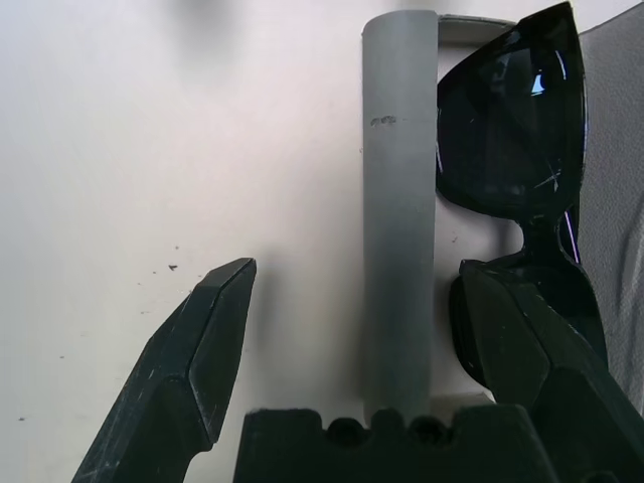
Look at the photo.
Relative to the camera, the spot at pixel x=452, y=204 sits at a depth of 6.5 in.
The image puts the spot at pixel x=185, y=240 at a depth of 6.1 in.
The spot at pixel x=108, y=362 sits 6.3 in from the camera.
